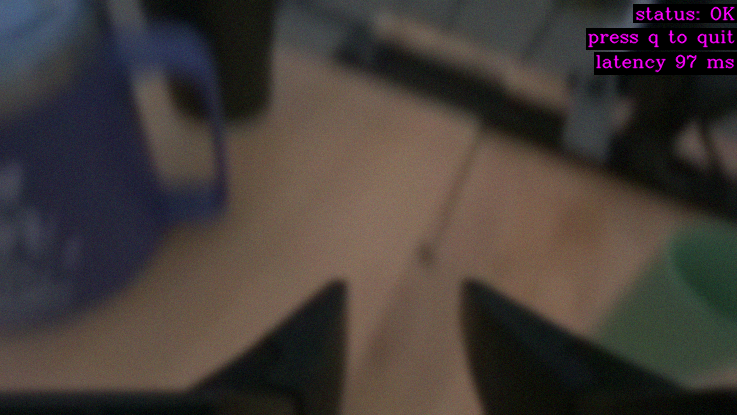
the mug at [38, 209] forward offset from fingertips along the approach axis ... 3.5 cm
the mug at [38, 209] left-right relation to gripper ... left
